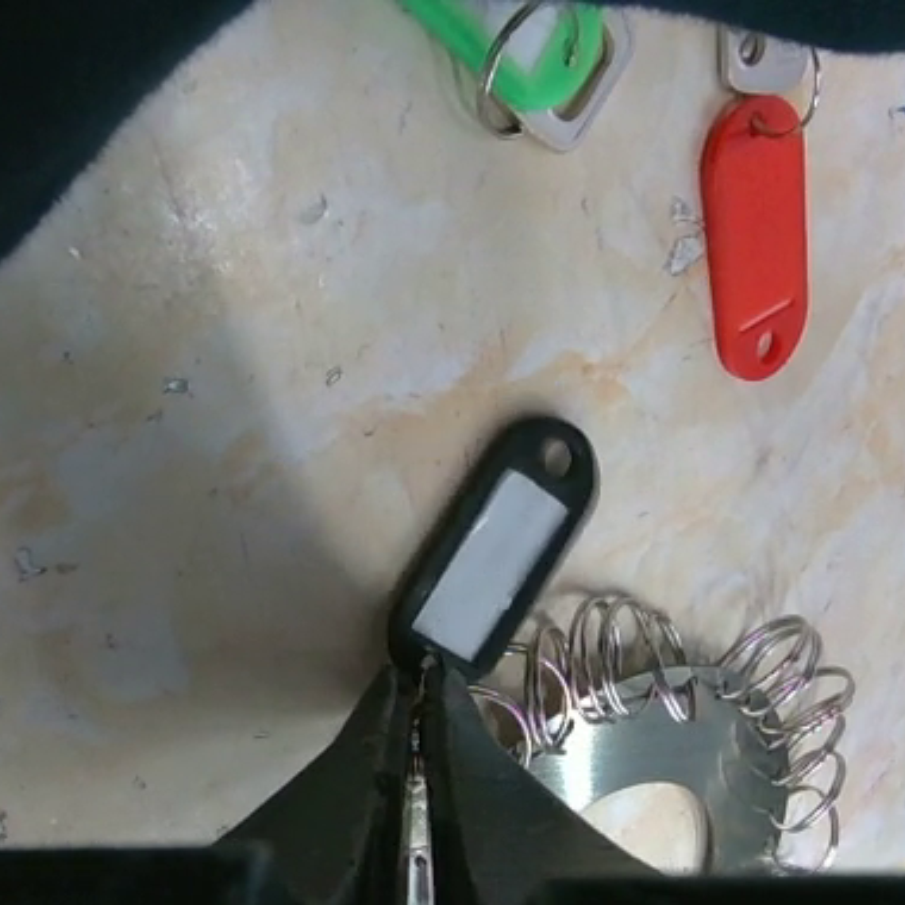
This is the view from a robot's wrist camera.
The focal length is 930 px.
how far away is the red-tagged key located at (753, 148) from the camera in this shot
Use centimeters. 14.9 centimeters or so.
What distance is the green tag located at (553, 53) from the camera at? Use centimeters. 12.3 centimeters from the camera.
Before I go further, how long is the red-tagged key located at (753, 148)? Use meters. It comes to about 0.048 meters.
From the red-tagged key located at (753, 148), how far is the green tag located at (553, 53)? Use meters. Around 0.045 meters.
